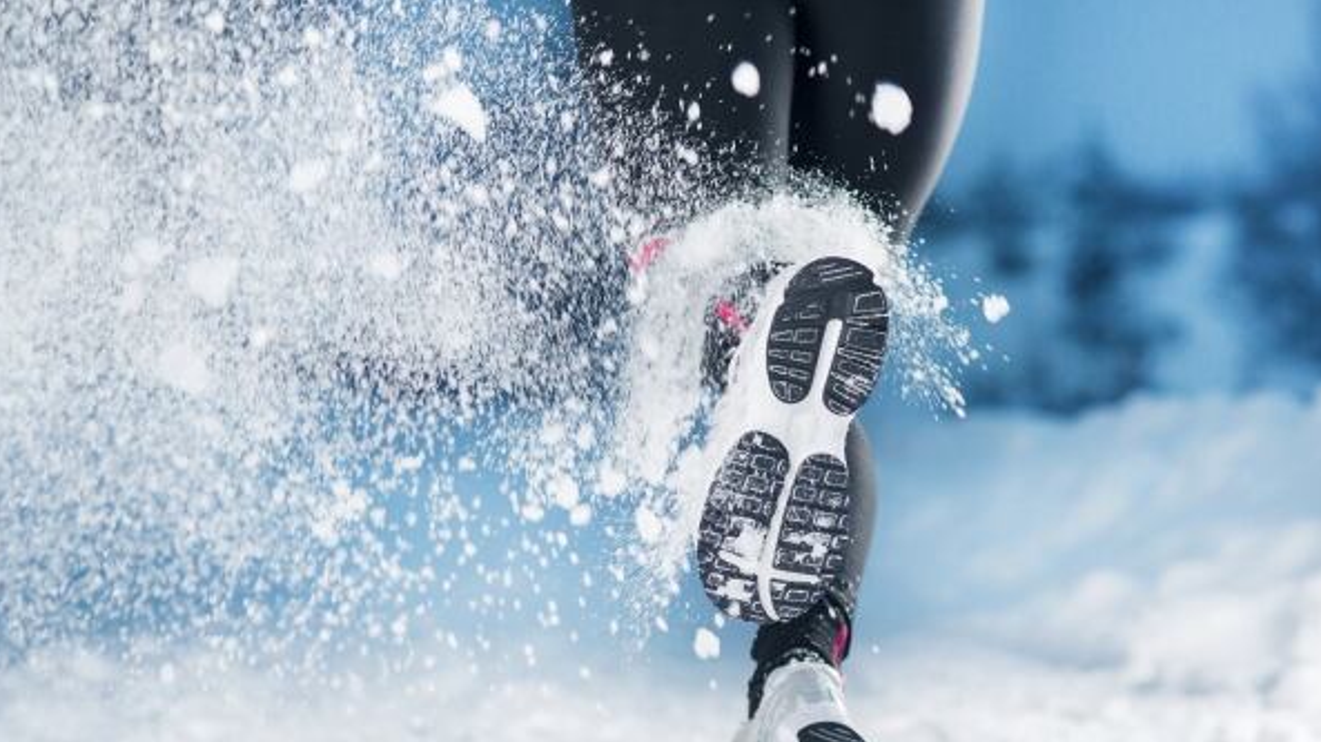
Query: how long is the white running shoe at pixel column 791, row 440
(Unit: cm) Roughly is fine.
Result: 25 centimetres
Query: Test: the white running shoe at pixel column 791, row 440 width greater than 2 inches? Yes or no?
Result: Yes
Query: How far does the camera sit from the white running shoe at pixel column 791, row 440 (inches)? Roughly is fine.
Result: 66 inches
